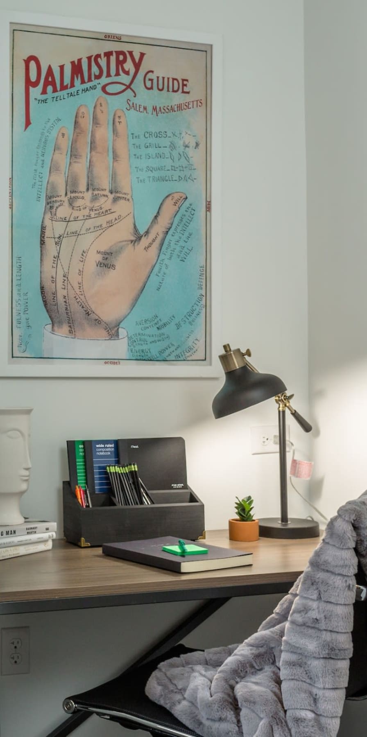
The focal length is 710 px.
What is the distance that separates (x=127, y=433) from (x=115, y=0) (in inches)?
48.1

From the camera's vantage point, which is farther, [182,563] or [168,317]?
[168,317]

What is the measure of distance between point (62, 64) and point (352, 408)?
1.22 meters

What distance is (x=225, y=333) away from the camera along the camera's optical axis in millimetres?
2076

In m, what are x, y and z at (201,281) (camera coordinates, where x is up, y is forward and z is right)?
(0.25, 2.05, 0.05)

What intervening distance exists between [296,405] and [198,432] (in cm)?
32

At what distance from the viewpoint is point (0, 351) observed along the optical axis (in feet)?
6.17

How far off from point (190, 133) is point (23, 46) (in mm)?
508

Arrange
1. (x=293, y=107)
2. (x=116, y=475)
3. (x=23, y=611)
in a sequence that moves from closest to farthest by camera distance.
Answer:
(x=23, y=611)
(x=116, y=475)
(x=293, y=107)

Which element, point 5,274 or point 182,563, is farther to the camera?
point 5,274

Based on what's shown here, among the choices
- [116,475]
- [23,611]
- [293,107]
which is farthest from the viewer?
[293,107]

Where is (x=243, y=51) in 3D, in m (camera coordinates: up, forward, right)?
(0.94, 2.12, 0.18)

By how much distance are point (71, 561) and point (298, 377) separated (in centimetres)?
93

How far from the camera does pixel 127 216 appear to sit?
2.00 metres

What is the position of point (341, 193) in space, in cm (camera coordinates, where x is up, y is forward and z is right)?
(48, 195, 43)

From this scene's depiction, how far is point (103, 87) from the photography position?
6.54ft

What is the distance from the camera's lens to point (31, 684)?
1848 mm

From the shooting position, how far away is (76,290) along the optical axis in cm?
195

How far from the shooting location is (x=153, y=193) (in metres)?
2.02

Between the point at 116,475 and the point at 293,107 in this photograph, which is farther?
the point at 293,107

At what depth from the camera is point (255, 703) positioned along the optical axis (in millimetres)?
1057

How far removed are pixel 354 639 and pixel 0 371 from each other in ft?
3.76

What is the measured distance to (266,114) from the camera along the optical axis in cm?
214
